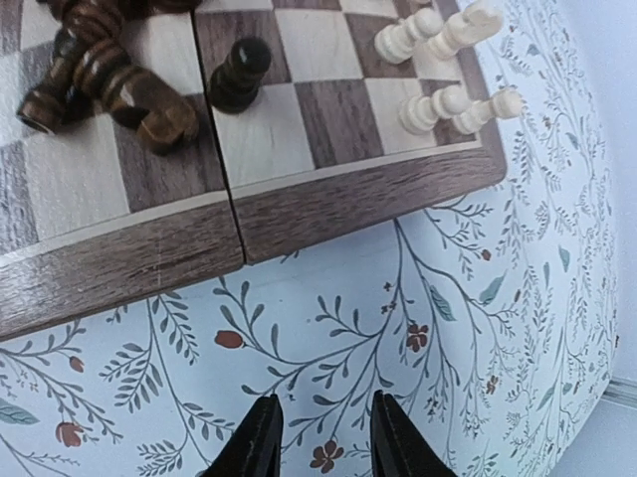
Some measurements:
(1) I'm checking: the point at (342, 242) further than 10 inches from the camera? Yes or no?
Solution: no
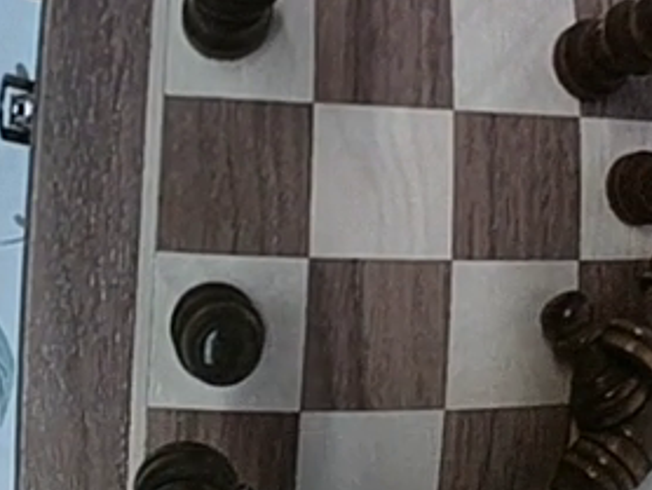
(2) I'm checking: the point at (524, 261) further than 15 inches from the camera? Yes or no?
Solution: no
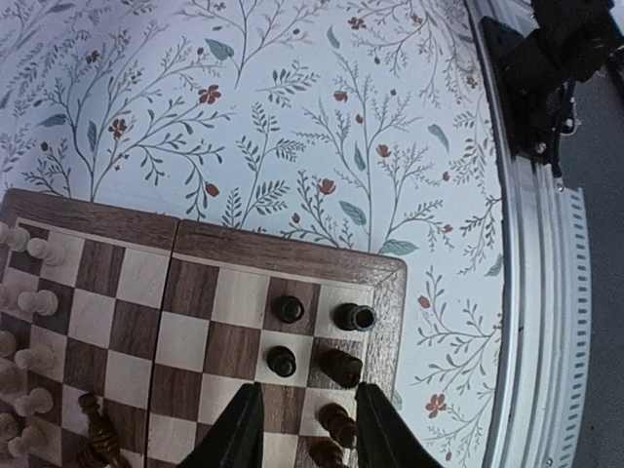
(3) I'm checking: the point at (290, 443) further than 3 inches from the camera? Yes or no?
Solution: yes
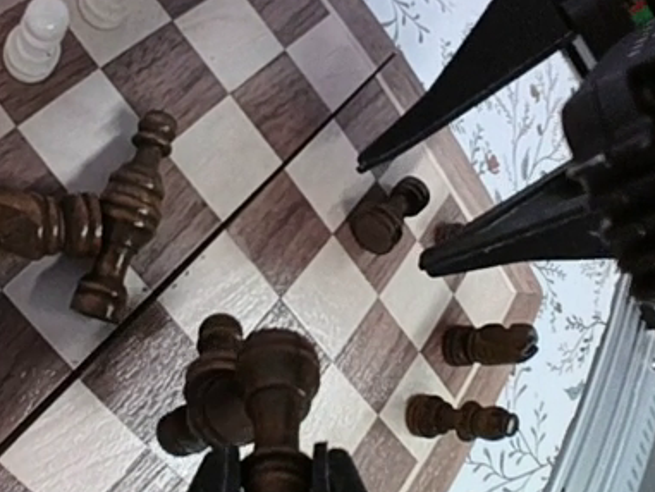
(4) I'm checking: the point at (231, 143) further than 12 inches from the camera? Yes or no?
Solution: no
